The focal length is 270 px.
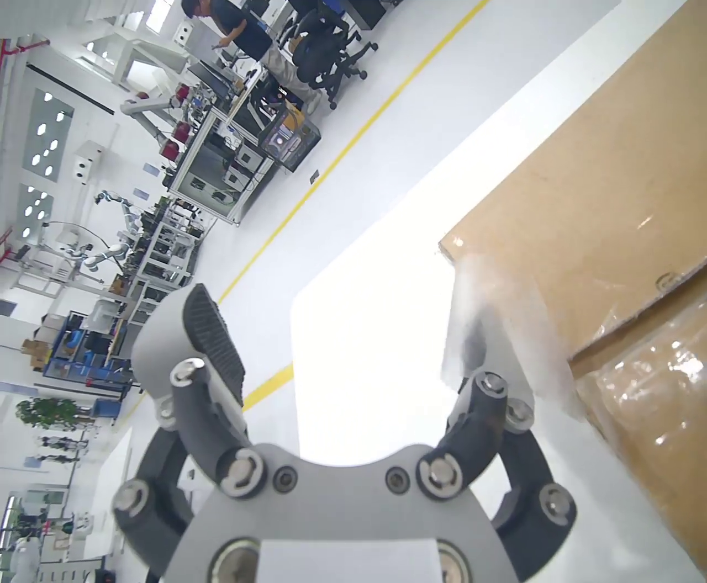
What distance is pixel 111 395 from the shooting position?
4.630 m

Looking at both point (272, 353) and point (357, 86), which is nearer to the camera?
point (272, 353)

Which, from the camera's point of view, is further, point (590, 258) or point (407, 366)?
point (407, 366)

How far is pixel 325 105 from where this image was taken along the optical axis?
2.755 m

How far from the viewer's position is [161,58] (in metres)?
4.464

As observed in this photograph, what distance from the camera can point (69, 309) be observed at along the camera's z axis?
15.269ft

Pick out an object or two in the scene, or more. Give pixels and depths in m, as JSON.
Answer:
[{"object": "box", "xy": [607, 194], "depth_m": 0.127}]

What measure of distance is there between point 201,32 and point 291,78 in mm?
3399

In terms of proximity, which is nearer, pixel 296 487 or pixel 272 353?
pixel 296 487

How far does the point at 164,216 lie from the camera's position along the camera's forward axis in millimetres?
4841

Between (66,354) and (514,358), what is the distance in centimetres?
657.7

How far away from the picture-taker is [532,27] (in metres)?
1.154

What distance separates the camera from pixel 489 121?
40.4 cm

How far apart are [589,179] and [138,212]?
646.8cm

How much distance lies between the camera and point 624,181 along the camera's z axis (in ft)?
0.403

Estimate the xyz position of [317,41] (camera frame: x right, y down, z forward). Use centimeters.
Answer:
(-22.0, -217.0, 216.1)

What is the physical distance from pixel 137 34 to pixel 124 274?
14.935 ft

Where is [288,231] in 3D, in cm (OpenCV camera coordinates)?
(-47.7, -54.2, 230.8)
